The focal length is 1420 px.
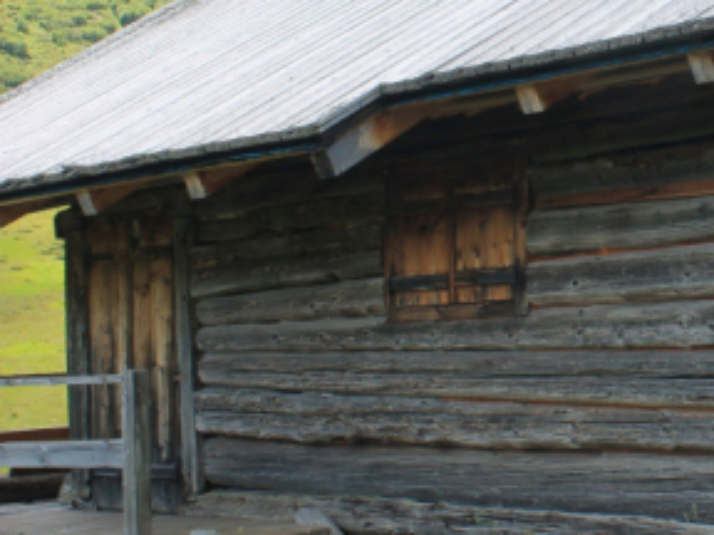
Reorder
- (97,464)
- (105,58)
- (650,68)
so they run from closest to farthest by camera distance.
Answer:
1. (650,68)
2. (97,464)
3. (105,58)

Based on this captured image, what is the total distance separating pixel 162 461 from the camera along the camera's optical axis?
457 inches

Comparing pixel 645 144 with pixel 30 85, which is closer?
pixel 645 144

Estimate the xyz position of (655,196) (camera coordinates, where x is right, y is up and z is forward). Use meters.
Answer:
(1.75, 0.41, 8.28)

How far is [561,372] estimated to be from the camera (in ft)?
28.8

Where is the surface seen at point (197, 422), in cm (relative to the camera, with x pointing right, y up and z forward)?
(-117, -115, 1133)

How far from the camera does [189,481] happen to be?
11314 millimetres

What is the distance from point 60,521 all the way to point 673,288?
5218 millimetres

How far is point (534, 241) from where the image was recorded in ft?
29.2

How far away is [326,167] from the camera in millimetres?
8061

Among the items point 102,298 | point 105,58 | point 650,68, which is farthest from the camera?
point 105,58

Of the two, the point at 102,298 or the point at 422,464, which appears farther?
the point at 102,298

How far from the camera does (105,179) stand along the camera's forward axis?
366 inches

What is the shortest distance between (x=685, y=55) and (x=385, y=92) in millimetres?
1895

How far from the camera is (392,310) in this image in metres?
9.82

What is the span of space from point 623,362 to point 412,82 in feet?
6.91

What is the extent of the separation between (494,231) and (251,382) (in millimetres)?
2549

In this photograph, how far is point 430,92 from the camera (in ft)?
26.0

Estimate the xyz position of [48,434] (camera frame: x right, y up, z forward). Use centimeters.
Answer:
(-255, -138, 1290)

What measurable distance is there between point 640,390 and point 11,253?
39.5m

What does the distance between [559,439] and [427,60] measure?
244 cm

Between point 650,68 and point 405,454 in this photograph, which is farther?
point 405,454

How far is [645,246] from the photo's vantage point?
833 cm
